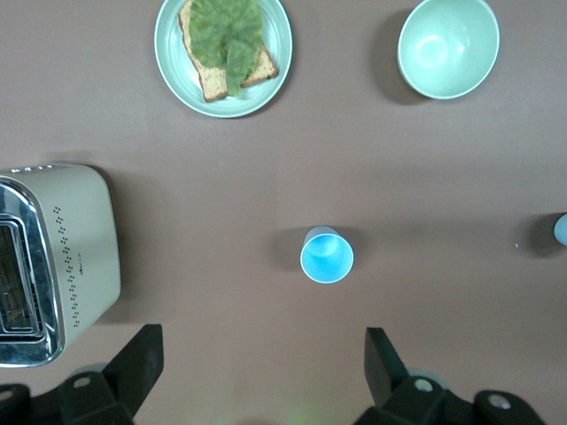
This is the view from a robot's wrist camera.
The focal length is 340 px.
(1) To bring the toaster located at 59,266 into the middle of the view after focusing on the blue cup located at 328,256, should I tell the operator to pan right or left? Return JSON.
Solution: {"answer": "left"}
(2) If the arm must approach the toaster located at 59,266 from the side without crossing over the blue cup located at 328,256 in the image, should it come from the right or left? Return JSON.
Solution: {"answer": "left"}
